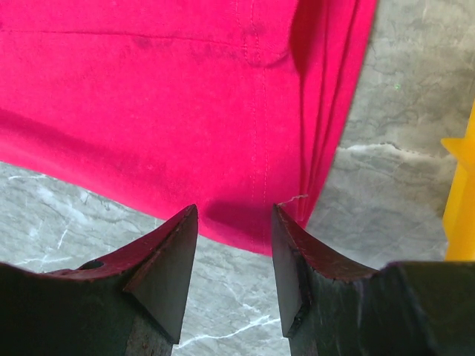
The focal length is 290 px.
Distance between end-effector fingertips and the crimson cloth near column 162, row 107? 6.9 centimeters
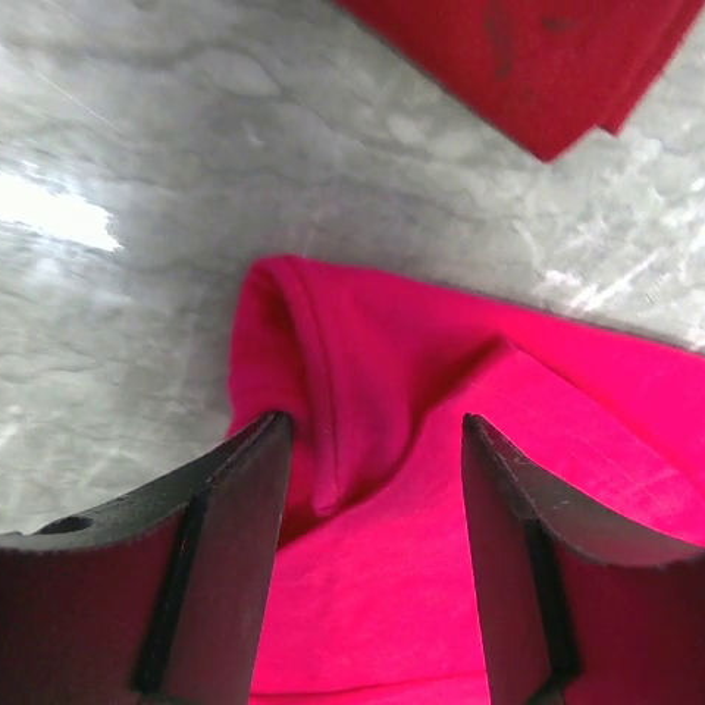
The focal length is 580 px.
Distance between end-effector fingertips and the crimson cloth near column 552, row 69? 9.3 centimeters
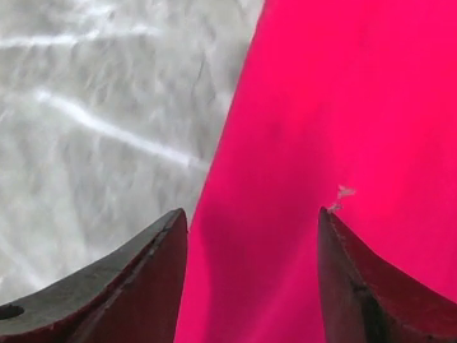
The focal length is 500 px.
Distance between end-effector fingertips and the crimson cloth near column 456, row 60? 8.0 centimeters
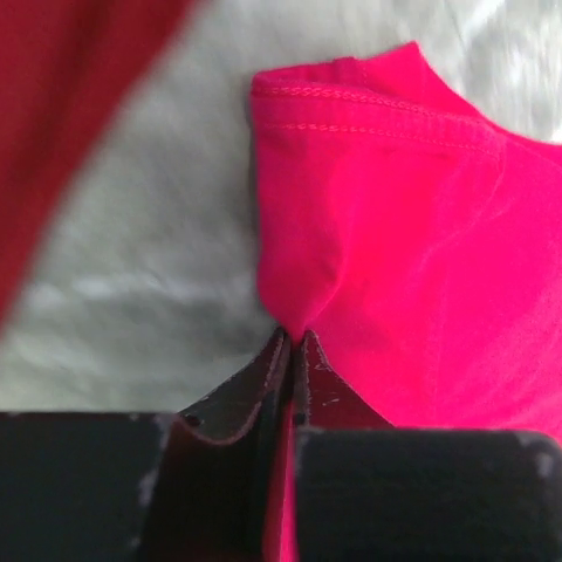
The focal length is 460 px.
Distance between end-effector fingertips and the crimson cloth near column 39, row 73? 9.7 centimeters
